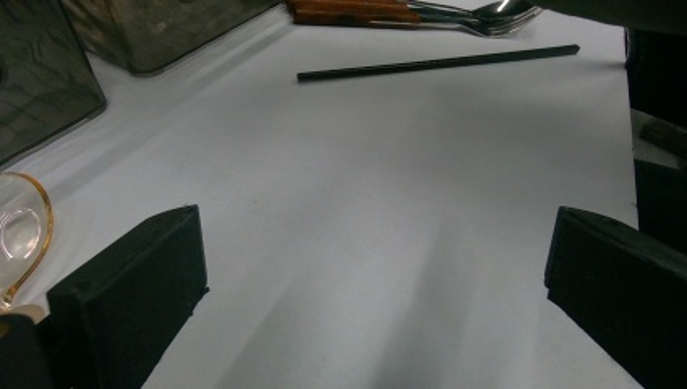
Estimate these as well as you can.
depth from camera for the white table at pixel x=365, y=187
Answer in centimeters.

17.0 cm.

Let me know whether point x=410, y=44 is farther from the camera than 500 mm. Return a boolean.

False

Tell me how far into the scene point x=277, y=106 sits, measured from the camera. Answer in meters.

0.198 m.

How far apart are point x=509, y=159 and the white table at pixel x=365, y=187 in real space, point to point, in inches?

3.5 in.

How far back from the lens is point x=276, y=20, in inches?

10.2 in.

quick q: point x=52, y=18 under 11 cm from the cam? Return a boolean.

False

